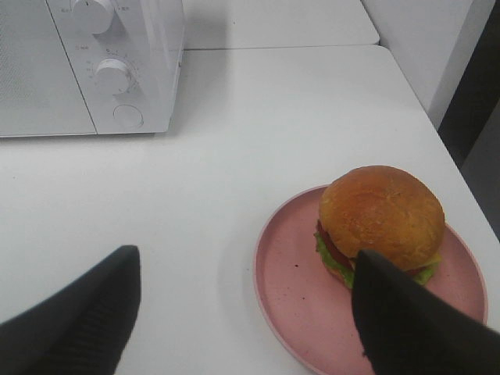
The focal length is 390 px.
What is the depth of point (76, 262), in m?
0.393
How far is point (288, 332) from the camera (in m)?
0.335
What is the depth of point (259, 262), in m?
0.371
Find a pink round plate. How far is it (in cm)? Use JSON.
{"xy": [293, 285], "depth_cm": 36.7}
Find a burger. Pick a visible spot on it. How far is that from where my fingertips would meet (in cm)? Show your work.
Where the fingertips would meet: at (250, 274), depth ≈ 12.0 cm
Burger: at (380, 215), depth ≈ 30.4 cm
Ahead = object depth − fingertip depth = 30.4 − 12.0 = 18.4 cm
Right of the fingertips ≈ 10.1 cm
Down from the fingertips ≈ 0.1 cm
Distance = √(ahead² + right² + down²) = √(18.4² + 10.1² + 0.1²) = 21.0 cm
